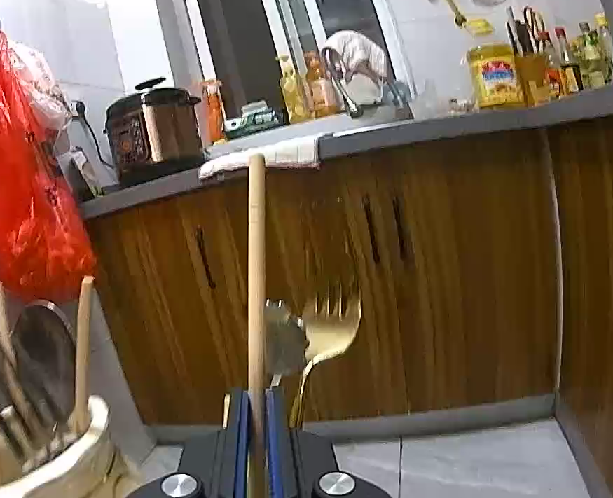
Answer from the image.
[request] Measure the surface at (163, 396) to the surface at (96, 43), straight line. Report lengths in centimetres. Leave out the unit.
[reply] 123
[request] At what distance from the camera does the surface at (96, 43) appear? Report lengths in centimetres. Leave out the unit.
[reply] 128
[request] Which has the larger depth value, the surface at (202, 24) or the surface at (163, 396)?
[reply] surface at (202, 24)
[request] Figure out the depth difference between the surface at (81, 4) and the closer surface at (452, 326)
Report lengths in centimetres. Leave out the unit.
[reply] 25
